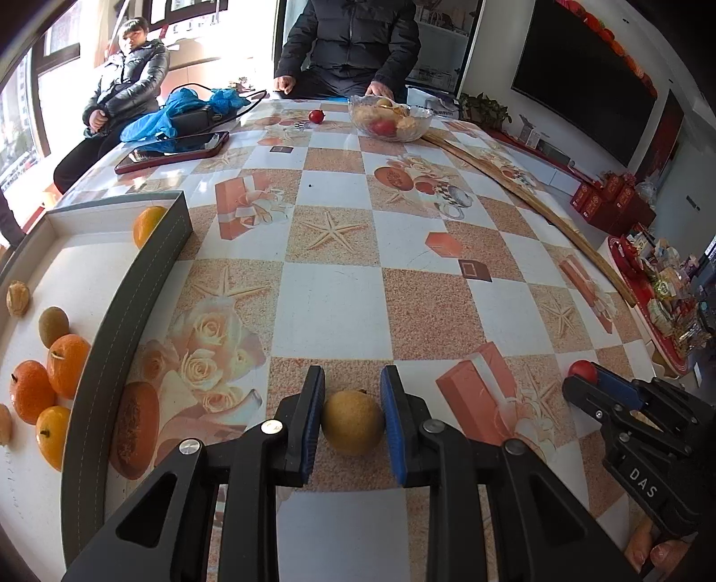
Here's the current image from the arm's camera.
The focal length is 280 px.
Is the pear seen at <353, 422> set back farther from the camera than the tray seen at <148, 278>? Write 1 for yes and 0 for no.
0
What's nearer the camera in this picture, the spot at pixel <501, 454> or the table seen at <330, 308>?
The spot at pixel <501, 454>.
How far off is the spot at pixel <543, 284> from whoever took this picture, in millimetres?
199 mm.
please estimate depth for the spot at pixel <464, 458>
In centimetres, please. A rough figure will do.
6 cm.
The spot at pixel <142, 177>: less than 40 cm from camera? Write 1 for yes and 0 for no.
1
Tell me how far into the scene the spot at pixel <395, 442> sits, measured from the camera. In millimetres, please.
75 mm.
